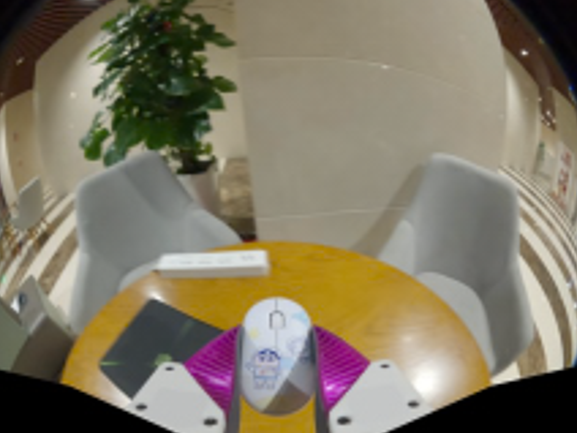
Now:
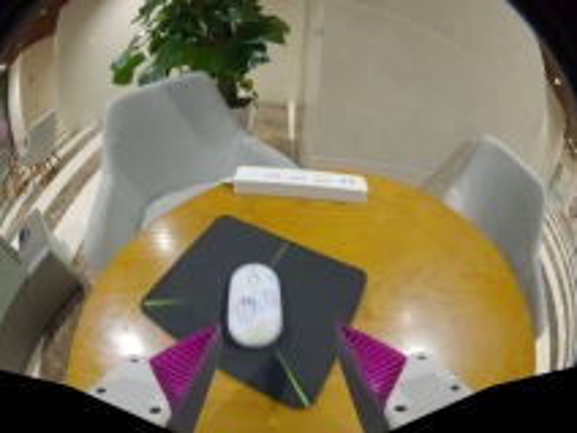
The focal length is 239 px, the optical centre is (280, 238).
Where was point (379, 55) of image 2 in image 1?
[300, 107]
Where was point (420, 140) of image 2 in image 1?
[362, 181]
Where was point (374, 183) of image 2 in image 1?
[281, 252]
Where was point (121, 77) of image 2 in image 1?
[91, 153]
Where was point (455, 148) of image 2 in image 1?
[404, 178]
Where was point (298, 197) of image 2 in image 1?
[208, 277]
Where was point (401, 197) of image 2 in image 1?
[308, 260]
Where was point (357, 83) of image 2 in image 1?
[283, 141]
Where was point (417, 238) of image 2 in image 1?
[315, 301]
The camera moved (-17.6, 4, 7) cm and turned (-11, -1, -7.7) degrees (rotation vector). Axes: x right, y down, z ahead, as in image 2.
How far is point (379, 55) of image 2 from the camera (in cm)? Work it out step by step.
Match in image 1: (300, 107)
Lens distortion: too large to triangulate
Depth ~ 54.2 cm
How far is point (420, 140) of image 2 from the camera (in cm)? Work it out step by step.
Match in image 1: (362, 181)
Lens distortion: too large to triangulate
Depth ~ 77.2 cm
